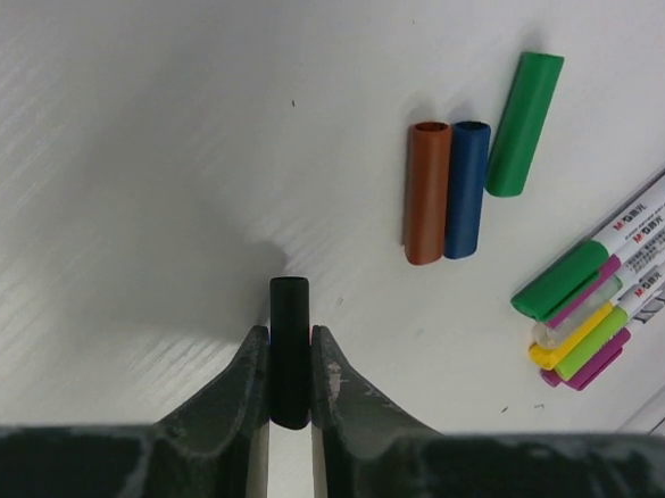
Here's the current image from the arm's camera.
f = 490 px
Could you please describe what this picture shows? A gripper holds a black marker cap above a pale surface, with brown, blue and green caps lying nearby and a group of colourful markers at the right.
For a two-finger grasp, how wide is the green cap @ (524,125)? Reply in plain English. Around 12mm, I'd say.
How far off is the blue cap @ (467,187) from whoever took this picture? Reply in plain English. It's 144mm away.
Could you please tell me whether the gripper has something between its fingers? Yes, it is holding a black cap.
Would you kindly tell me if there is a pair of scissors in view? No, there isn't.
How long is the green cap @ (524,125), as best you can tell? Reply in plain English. 42mm end to end.
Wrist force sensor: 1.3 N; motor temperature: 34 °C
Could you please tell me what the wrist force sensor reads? 1.3 N
